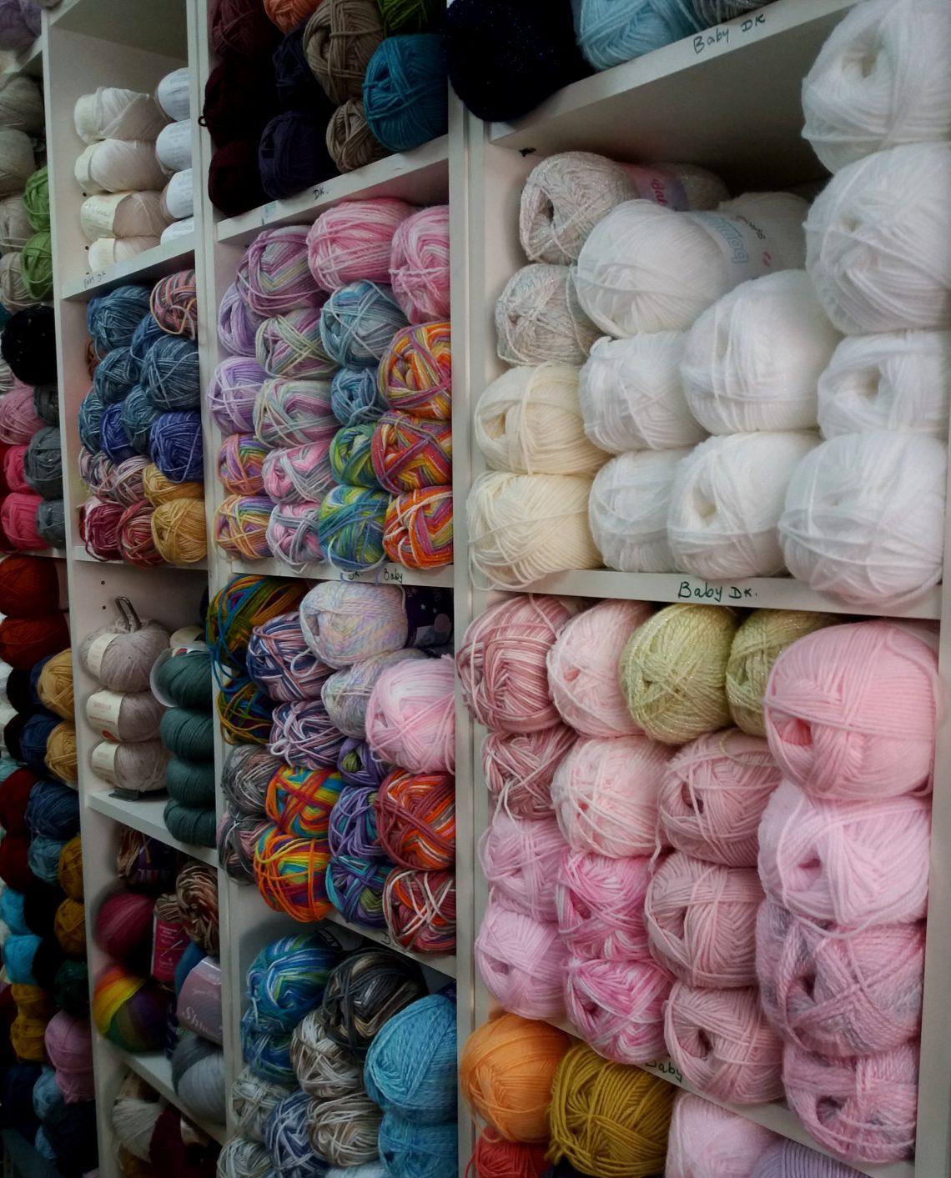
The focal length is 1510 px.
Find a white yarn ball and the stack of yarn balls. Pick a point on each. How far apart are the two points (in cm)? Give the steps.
White yarn ball: at (681, 259), depth ~ 89.9 cm
Stack of yarn balls: at (339, 393), depth ~ 109.9 cm
Offset across the image ~ 22.8 cm
Depth offset = 109.9 - 89.9 = 20.0 cm
Total distance = sqrt(offset across the image**2 + depth offset**2) = sqrt(22.8**2 + 20.0**2) = 30.3 cm
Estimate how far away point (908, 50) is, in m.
0.755
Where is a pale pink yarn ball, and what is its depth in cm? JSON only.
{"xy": [856, 712], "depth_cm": 78.4}
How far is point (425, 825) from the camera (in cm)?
104.6
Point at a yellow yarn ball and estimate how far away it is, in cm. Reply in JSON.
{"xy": [679, 672], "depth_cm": 86.9}
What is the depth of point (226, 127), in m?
1.164
